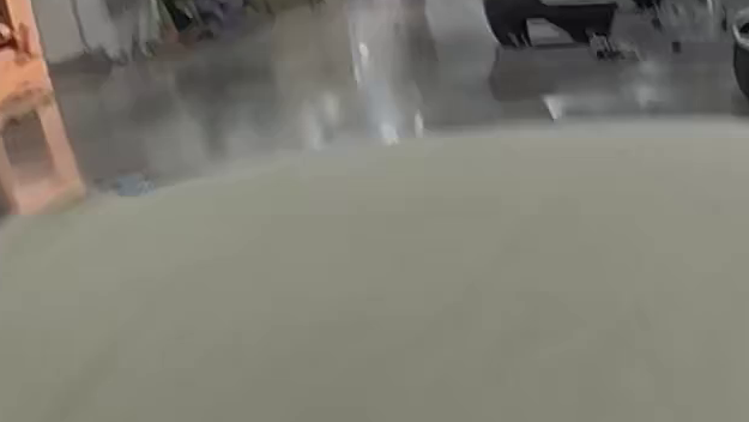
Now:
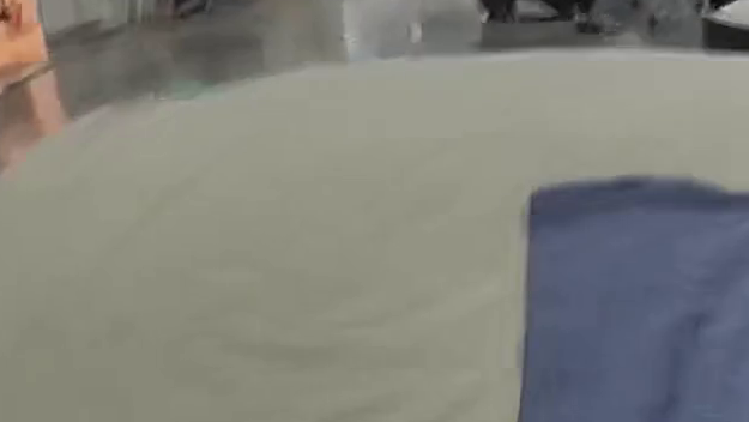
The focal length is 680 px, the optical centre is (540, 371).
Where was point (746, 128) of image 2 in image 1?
out of view
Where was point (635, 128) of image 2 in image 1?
[693, 272]
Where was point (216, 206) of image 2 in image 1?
[106, 420]
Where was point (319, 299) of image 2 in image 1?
out of view
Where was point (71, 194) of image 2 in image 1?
out of view
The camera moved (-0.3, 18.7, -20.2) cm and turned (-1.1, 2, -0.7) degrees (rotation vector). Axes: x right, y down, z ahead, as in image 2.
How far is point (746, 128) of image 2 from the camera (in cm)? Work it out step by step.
Same point in image 1: out of view, so can't triangulate
Depth by eye ≈ 74.5 cm
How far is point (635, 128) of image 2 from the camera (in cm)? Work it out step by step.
Same point in image 1: (693, 272)
Lens distortion: too large to triangulate
Depth by eye ≈ 73.2 cm
